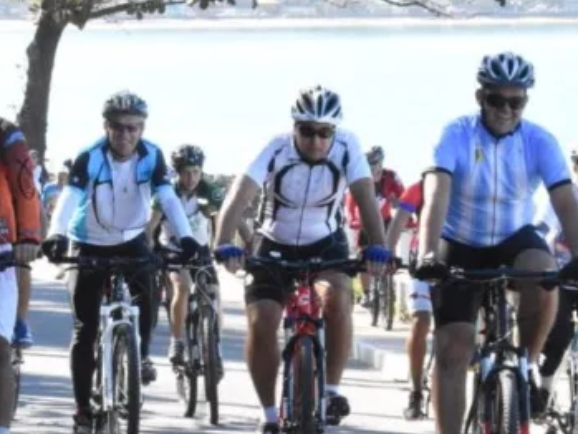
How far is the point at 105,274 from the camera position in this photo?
37.3 ft

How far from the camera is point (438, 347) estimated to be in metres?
9.77

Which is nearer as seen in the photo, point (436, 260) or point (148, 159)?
point (436, 260)

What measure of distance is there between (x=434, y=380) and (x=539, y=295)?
61cm

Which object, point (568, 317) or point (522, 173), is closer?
point (522, 173)

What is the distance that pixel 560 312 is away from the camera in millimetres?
11783

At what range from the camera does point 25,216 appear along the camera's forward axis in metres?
10.1

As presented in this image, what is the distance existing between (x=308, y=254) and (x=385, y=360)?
8398mm

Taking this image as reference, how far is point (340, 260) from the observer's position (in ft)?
33.9

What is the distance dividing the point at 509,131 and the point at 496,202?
0.30 m

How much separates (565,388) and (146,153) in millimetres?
4448

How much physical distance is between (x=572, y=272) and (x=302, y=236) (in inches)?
83.6

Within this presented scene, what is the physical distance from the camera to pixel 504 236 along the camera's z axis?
982cm

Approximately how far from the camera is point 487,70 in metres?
9.62

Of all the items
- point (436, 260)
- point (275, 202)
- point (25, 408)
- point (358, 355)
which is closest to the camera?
point (436, 260)

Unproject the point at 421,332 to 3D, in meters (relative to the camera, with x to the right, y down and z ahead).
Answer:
(0.77, 0.67, 13.78)

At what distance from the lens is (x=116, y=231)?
12329mm

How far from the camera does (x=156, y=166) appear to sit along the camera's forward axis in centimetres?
1211

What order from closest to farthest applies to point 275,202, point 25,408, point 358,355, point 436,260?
point 436,260, point 275,202, point 25,408, point 358,355

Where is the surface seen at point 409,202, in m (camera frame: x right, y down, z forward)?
(0.70, -0.08, 13.73)

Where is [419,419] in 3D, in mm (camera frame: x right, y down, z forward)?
(825, 1280, 14868)

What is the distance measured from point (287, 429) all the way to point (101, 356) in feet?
4.51

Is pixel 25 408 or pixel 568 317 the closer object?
pixel 568 317
